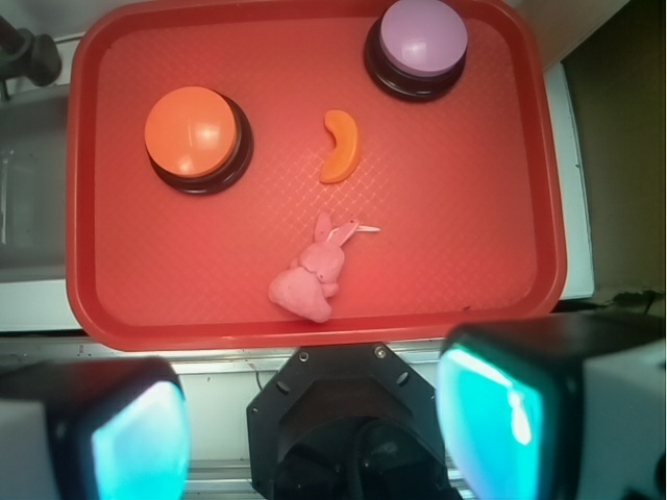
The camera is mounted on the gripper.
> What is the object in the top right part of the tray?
It is a round buzzer with a light purple top and a dark base.
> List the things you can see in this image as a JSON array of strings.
["red tray", "orange-topped buzzer", "purple-topped buzzer", "curved orange piece", "pink toy rabbit", "black gripper parts"]
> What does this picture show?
A red tray seen from above holds two round buzzers, a curved orange piece and a pink toy rabbit, with parts of a gripper along the bottom edge.
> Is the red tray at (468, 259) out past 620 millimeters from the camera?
no
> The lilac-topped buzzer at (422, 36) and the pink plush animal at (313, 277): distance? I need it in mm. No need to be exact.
205 millimeters
